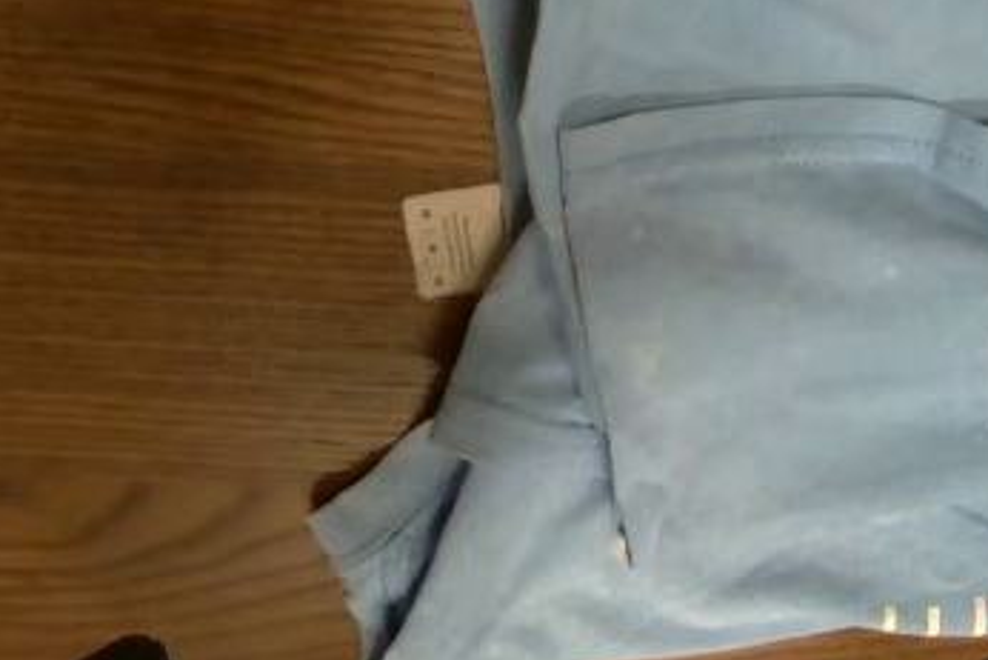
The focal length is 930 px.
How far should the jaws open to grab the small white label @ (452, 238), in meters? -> approximately 0.022 meters
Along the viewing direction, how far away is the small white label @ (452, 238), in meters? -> approximately 0.226 meters
